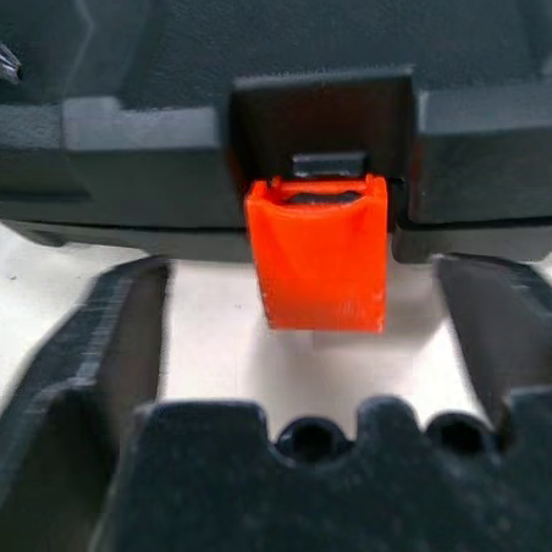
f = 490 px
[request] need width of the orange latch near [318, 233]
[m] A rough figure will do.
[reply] 0.03 meters.
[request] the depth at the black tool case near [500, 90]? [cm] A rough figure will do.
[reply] 9 centimeters.
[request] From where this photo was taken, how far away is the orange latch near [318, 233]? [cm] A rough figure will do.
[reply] 9 centimeters.
